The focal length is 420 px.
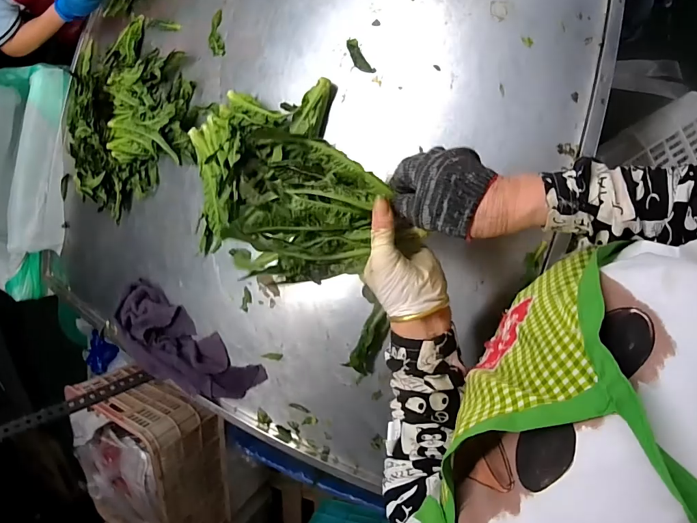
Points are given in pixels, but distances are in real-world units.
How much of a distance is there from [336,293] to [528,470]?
444 millimetres

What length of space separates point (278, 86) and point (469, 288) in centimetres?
40.8

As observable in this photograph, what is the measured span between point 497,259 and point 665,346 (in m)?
0.370

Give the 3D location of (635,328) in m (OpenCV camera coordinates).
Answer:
(0.163, 0.042, 0.197)

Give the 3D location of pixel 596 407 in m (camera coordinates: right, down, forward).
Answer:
(0.134, 0.084, 0.191)

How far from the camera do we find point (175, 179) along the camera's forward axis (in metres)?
0.692

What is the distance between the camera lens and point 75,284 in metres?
0.861

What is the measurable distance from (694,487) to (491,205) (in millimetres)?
277

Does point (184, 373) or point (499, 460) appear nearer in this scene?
point (499, 460)

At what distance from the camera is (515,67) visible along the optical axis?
47.2 cm

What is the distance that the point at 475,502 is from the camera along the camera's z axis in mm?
233

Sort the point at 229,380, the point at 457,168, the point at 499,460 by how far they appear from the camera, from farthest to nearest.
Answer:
the point at 229,380 → the point at 457,168 → the point at 499,460

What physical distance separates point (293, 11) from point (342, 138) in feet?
0.762

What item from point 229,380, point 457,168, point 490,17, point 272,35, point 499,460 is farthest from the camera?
point 229,380

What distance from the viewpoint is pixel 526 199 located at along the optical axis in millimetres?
340

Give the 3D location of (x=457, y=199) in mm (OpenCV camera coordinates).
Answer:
(94, -53, 349)

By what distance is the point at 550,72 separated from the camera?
0.454 meters

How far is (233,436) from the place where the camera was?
118.2cm

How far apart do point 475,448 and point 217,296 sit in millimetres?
525

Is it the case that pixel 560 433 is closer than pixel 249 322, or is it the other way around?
pixel 560 433

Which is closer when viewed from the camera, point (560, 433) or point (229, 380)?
point (560, 433)

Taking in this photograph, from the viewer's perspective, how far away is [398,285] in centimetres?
38.7

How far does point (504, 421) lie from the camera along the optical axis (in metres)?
0.230
